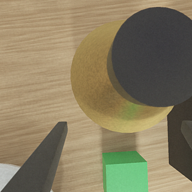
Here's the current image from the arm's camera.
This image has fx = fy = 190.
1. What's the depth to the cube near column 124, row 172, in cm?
About 16.4 centimetres.
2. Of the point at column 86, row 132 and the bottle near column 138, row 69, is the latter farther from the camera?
No.
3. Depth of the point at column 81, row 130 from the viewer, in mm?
About 200 millimetres.
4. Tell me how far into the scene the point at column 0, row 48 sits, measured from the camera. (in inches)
About 7.8 inches.
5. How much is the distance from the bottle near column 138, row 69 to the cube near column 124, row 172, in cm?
About 13.4 centimetres.
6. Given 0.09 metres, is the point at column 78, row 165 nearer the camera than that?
No.
